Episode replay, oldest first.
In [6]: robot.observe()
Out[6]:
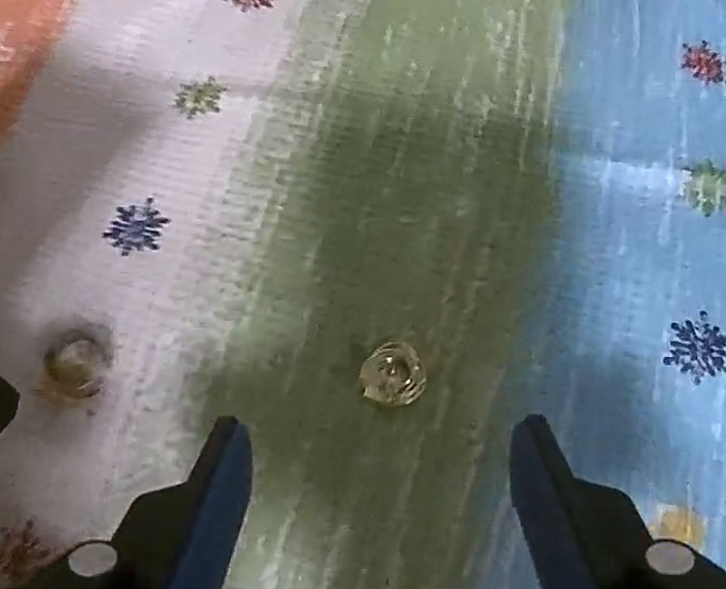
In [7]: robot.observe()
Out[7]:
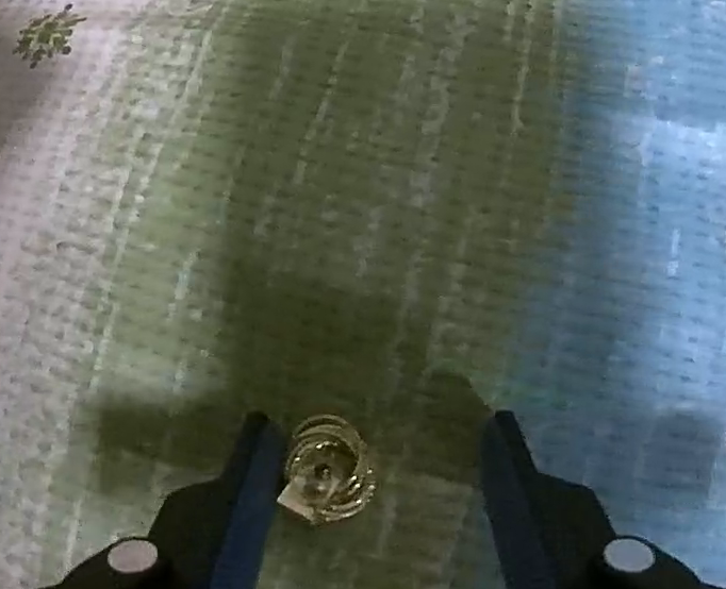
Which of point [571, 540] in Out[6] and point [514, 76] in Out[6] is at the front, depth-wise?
point [571, 540] in Out[6]
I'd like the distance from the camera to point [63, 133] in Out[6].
23.9 cm
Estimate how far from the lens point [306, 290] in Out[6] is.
20.5 cm
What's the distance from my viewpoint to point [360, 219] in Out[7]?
13.1 cm
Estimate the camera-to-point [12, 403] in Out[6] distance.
14.2 cm
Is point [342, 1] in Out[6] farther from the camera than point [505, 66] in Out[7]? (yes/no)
yes
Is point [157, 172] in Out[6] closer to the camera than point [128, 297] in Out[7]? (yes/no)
no
